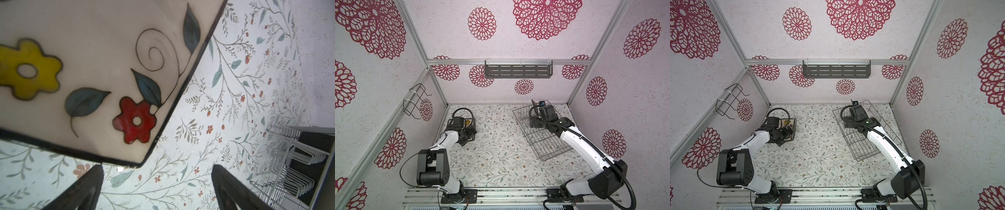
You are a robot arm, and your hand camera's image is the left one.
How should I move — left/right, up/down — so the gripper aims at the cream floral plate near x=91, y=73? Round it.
5 cm left and 7 cm up

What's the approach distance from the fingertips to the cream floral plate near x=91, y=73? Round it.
about 3 cm

